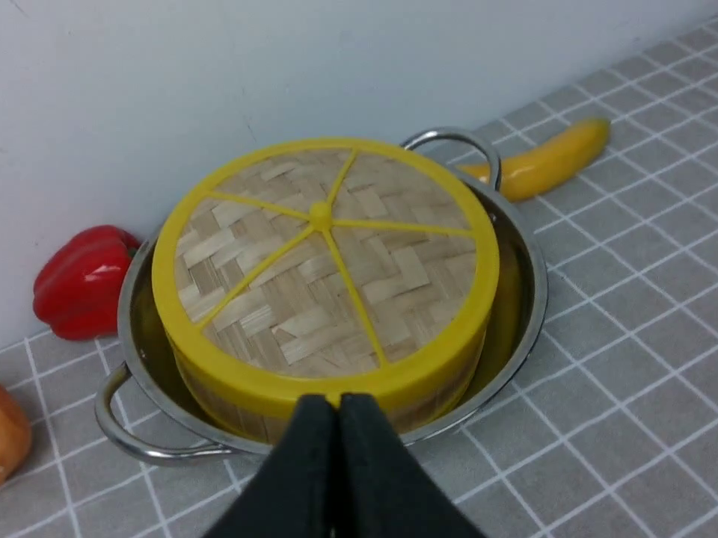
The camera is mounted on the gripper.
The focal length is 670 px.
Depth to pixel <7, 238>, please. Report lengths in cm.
Around 46.2 cm.
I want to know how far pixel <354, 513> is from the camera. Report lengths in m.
Roughly 0.088 m from the viewpoint.
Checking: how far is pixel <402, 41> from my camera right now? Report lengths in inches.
Its depth is about 22.3 in.
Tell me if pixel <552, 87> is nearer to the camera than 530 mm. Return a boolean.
false
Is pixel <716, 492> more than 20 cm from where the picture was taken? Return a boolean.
true
